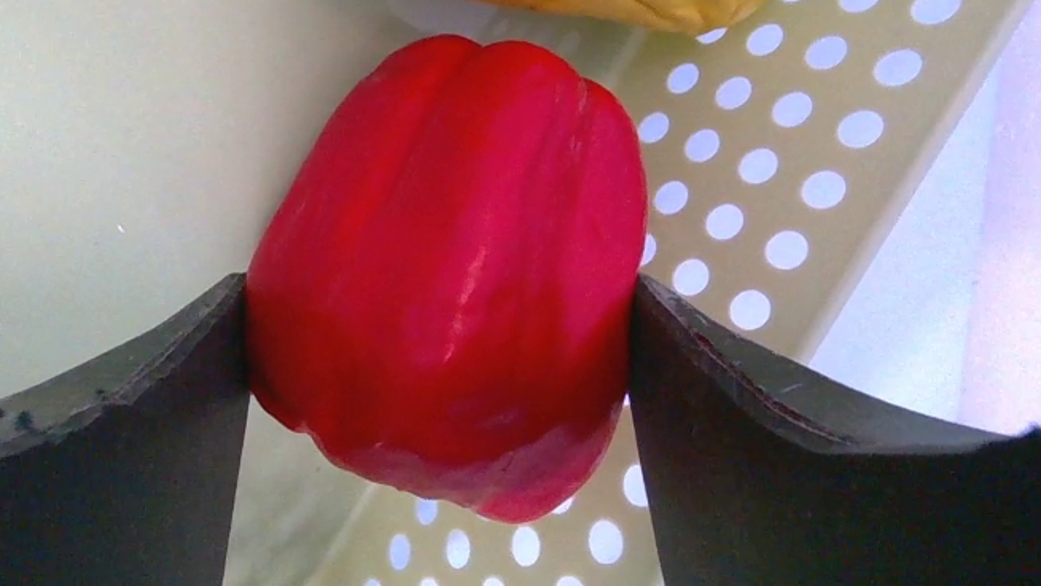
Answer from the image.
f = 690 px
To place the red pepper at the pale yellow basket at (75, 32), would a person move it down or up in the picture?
up
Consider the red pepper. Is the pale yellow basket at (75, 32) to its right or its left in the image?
left
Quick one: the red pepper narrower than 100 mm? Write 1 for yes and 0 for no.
1
